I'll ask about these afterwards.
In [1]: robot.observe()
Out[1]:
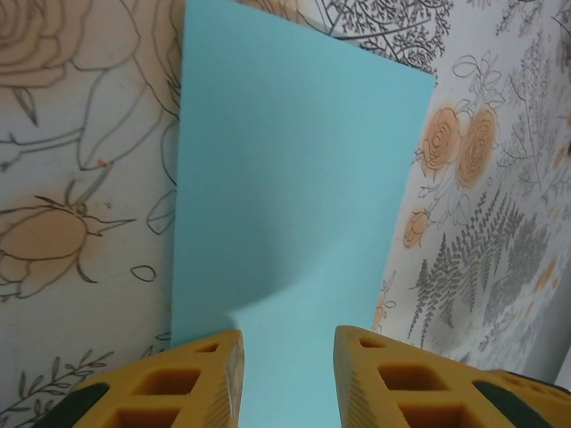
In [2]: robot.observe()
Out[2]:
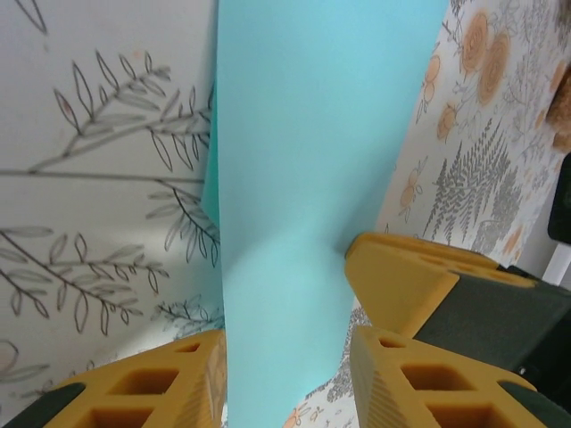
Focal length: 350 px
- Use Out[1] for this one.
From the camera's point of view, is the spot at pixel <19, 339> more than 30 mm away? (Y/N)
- Y
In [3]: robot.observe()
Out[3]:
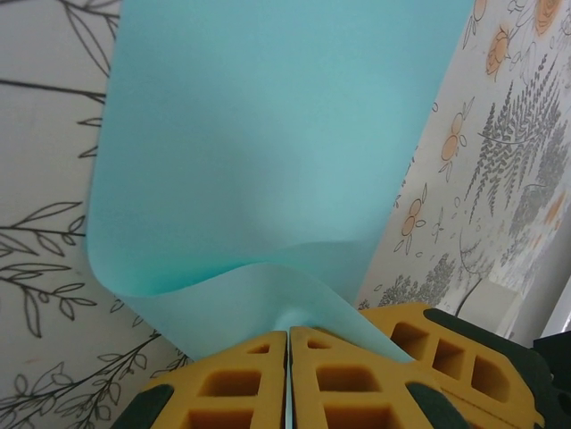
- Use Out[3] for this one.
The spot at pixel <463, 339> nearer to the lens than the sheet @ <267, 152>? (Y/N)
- N
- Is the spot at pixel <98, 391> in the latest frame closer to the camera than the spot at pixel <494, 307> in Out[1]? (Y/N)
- Y
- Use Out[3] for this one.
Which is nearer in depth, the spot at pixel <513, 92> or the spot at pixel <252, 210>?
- the spot at pixel <252, 210>
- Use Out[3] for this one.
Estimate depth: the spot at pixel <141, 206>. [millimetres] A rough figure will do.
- approx. 63 mm
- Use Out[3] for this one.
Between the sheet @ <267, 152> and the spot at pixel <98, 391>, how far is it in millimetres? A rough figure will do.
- approx. 61 mm
